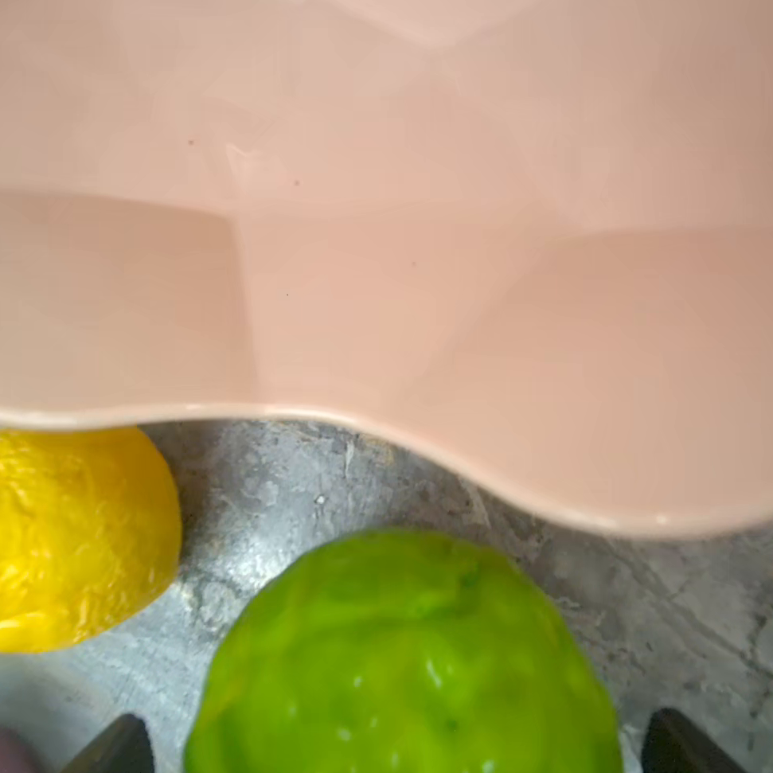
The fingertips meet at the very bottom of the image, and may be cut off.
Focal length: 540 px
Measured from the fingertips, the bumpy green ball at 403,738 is 3.0 cm away.
